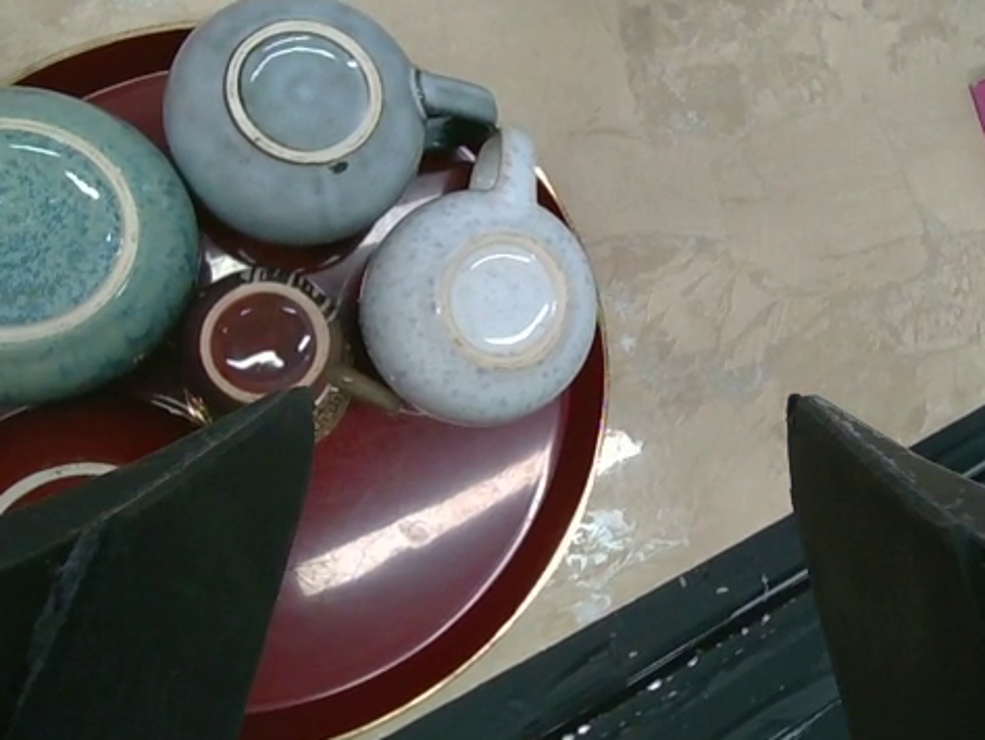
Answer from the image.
need width of the mug near (480, 292)
In centimetres, please.
9.3 cm
Of the mug near (480, 292) and the red tray near (438, 522), which lies nearer to the camera?
The mug
